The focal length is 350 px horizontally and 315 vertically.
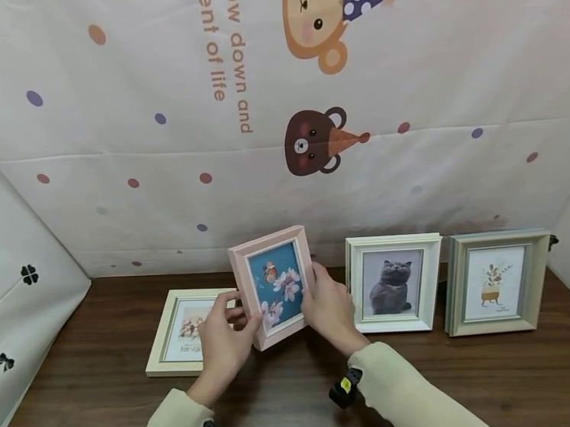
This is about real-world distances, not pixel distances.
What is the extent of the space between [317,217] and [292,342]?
0.249m

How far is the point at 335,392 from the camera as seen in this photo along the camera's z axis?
18.94 inches

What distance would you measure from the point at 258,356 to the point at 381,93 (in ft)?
1.648

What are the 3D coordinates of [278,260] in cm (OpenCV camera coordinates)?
(-1.2, 8.8, 59.0)

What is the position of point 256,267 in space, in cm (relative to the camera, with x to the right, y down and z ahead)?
(-4.5, 9.6, 56.1)

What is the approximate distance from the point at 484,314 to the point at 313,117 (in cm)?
47.9

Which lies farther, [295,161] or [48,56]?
[295,161]

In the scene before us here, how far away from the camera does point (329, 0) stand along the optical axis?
15.50 inches

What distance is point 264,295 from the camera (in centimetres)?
57.5

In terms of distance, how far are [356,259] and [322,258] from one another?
0.152m

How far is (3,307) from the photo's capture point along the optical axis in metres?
0.531

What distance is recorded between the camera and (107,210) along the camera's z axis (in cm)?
60.3

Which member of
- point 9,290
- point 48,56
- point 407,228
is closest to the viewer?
point 48,56

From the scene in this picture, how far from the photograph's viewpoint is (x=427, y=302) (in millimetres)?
629

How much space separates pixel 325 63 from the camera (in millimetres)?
439

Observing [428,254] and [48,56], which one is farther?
[428,254]

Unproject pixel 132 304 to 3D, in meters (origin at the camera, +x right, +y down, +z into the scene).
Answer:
(-0.323, 0.214, 0.719)

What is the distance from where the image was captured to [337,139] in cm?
52.4

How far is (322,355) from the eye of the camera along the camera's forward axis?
605 millimetres

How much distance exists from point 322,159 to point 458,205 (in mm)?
294

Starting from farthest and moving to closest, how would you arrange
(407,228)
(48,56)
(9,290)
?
(407,228)
(9,290)
(48,56)

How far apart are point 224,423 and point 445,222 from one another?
0.544 m

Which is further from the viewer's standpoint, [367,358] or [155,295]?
[155,295]
